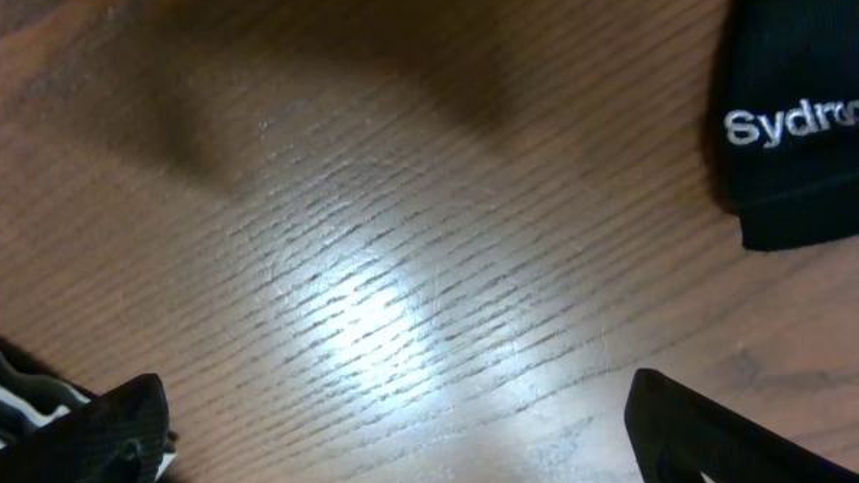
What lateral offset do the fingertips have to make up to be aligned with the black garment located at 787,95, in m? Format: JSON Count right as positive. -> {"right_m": 0.100}
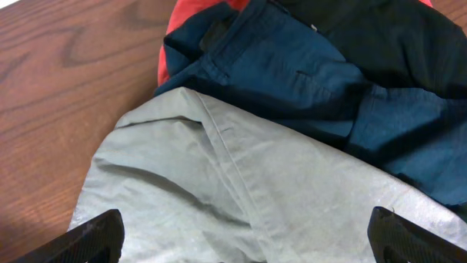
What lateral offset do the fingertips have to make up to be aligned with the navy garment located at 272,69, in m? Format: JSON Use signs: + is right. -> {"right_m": 0.030}
